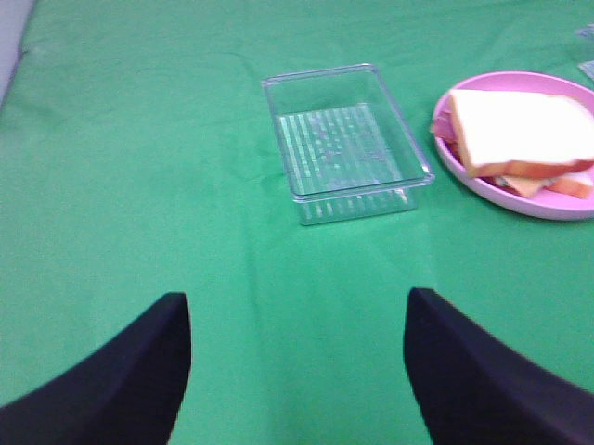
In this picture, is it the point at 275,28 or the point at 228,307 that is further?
the point at 275,28

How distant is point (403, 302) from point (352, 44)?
1.347 ft

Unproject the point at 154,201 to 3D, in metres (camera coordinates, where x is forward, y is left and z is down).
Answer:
(0.473, 0.145, -0.001)

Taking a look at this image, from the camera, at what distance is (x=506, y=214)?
1.478 ft

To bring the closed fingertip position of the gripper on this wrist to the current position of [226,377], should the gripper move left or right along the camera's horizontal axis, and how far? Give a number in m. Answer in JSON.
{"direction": "left", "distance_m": 0.053}

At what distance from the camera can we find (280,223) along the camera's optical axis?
450mm

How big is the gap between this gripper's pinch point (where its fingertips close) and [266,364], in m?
0.26

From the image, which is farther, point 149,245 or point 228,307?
point 149,245

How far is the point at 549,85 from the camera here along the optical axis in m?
0.54

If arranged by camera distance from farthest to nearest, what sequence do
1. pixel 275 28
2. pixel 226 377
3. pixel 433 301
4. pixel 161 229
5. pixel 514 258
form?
pixel 275 28
pixel 161 229
pixel 514 258
pixel 226 377
pixel 433 301

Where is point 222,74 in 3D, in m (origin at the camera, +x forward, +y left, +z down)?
(0.616, 0.098, -0.171)

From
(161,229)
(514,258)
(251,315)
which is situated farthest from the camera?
(161,229)

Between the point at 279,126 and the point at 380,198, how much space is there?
172 mm

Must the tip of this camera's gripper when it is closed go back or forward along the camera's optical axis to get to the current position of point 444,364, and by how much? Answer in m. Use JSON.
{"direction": "back", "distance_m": 0.026}

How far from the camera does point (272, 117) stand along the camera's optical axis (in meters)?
0.52

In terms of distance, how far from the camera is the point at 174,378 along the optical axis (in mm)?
106

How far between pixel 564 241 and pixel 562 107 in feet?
0.48

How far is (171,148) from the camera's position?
524 mm

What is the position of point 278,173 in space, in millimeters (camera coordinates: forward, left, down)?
(494, 18, -31)

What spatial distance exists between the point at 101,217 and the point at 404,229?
29.9 centimetres

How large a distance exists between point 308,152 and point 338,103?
9.2cm

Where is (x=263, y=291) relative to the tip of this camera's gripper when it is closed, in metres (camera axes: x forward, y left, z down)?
(0.281, 0.028, 0.047)

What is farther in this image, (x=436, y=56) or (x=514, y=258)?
(x=436, y=56)

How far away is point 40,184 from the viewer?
492 mm

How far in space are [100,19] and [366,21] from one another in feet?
1.35

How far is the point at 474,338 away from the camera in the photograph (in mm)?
91

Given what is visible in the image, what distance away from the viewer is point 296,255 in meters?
0.42
